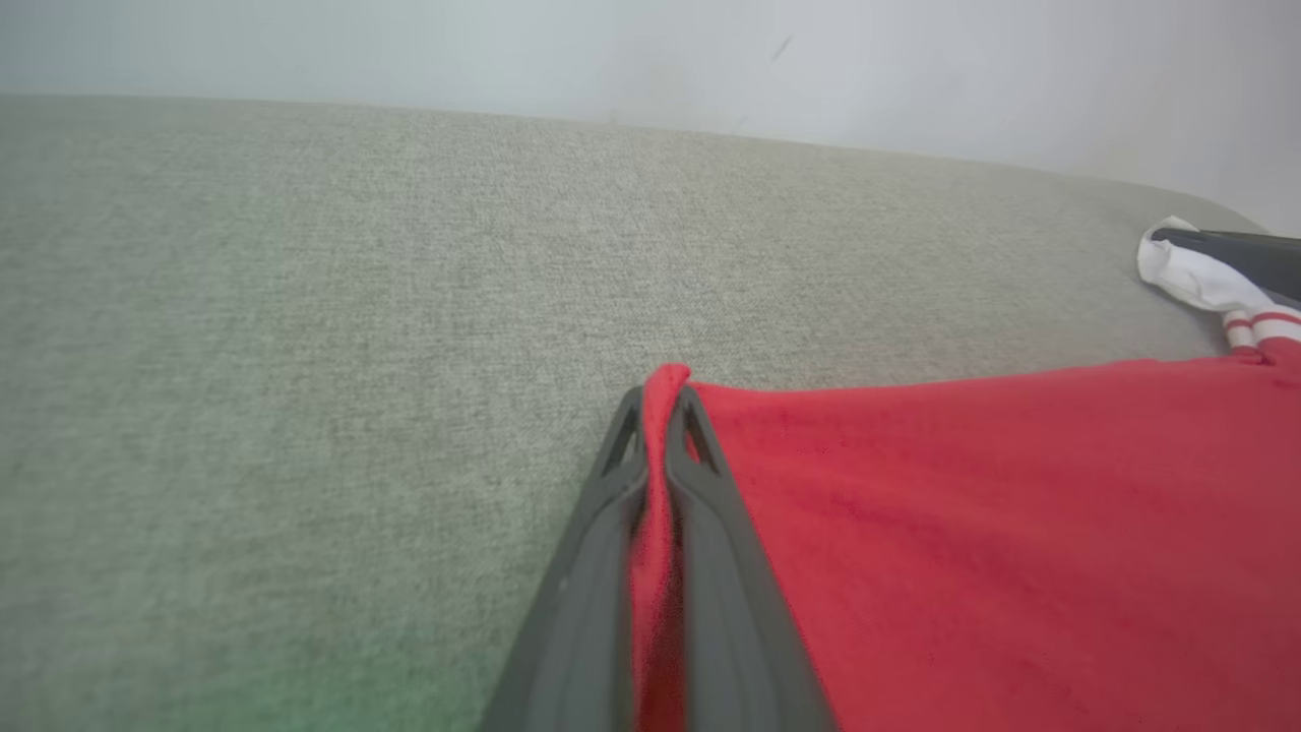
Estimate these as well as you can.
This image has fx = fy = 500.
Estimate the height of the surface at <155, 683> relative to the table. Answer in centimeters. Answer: 0.0 centimetres
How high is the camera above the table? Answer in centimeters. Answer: 8.7 centimetres
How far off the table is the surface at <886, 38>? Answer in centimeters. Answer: 2.3 centimetres
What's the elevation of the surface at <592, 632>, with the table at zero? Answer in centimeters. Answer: 2.0 centimetres
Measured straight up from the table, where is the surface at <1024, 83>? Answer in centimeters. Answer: 1.8 centimetres
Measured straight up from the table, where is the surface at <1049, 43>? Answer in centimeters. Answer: 5.2 centimetres
